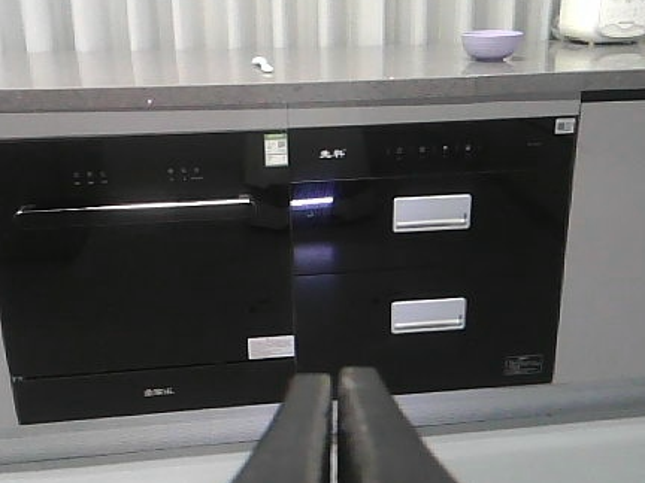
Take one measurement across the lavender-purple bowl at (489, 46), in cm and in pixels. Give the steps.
Actual size ≈ 11.6 cm
Endpoints: (463, 46), (518, 46)
Size in the image = 518 - 463 = 55 px
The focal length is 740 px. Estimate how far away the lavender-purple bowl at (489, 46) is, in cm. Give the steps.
Distance = focal length · actual size / size in the image = 740 · 11.6 / 55 = 156.1 cm
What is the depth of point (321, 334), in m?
1.58
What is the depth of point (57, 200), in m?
1.40
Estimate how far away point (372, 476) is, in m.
0.09
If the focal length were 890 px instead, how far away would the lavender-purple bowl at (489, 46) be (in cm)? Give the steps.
Distance = focal length · actual size / size in the image = 890 · 11.6 / 55 = 187.7 cm
